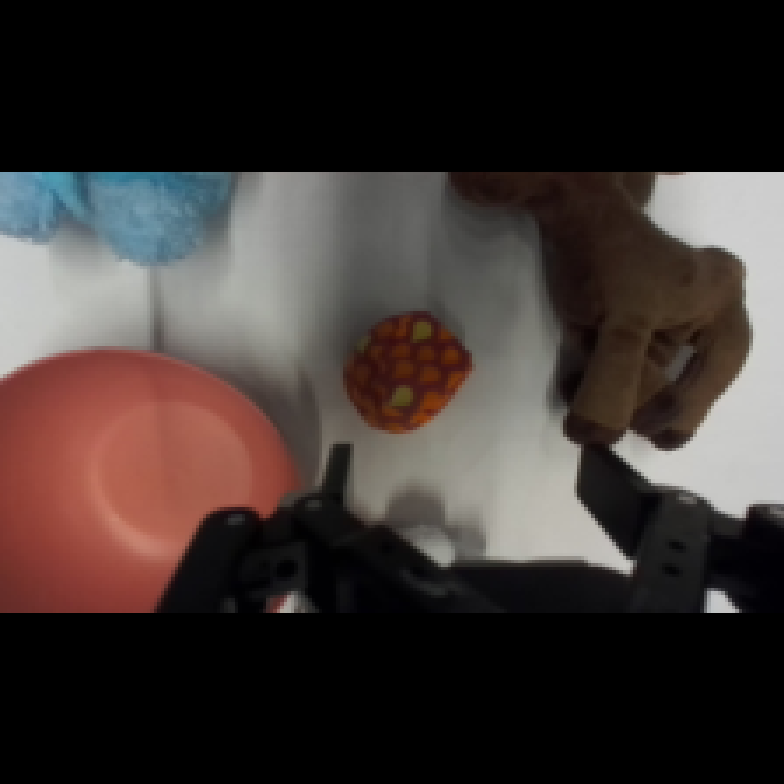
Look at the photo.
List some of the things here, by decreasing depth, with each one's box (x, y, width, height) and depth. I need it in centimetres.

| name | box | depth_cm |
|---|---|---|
| red bowl | [0, 350, 298, 262] | 26.1 |
| orange patterned ball | [346, 312, 126, 122] | 22.5 |
| brown plush toy | [452, 172, 300, 276] | 22.2 |
| blue plush toy | [0, 172, 231, 94] | 17.5 |

